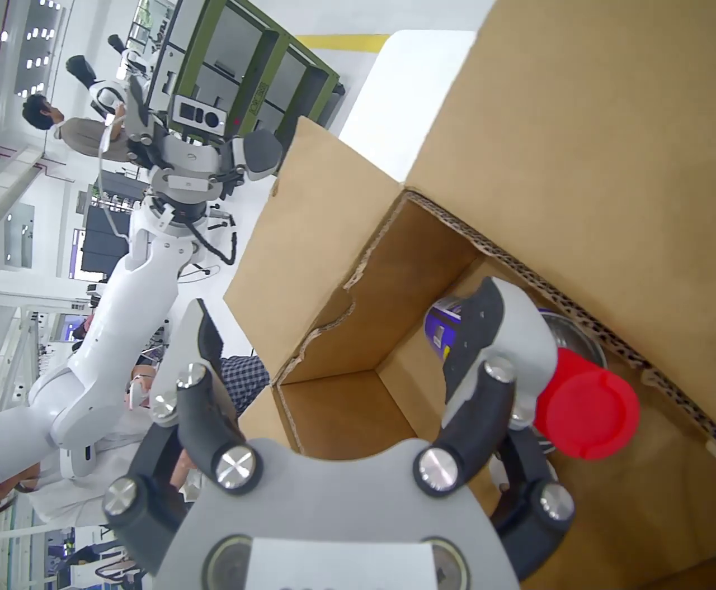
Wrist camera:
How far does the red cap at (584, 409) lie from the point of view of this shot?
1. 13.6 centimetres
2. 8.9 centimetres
2.
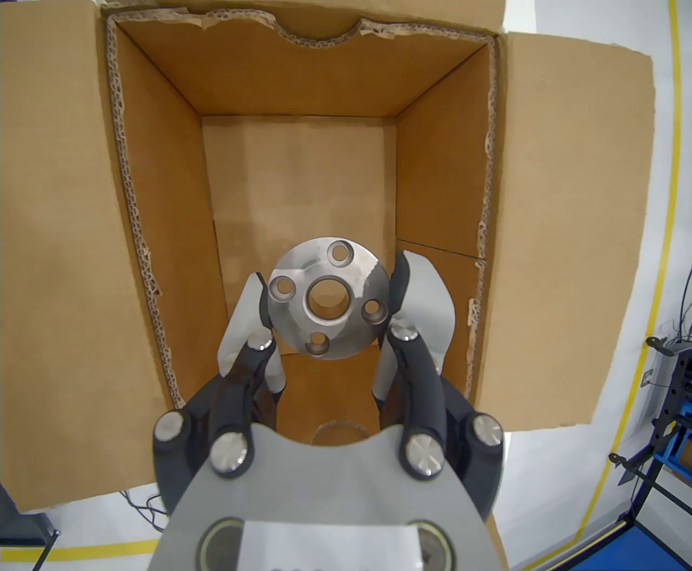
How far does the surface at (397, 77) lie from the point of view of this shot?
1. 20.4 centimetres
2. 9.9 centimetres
1.
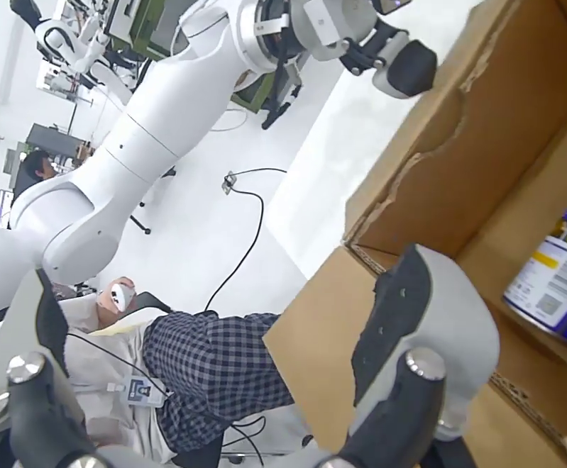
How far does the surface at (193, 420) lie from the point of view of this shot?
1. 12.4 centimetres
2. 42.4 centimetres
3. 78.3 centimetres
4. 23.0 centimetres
3.
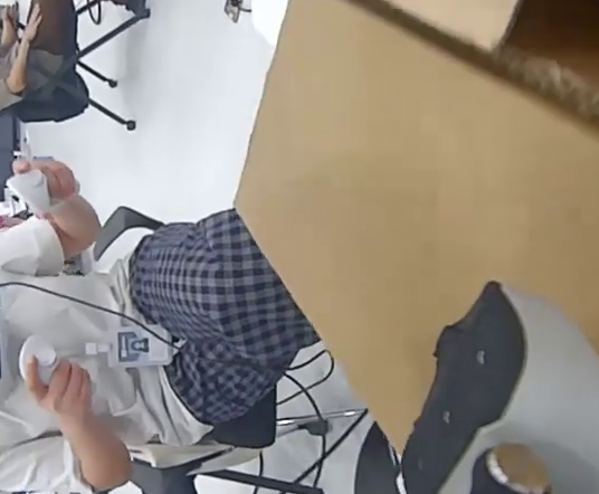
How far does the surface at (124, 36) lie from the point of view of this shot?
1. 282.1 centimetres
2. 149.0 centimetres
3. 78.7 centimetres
1.
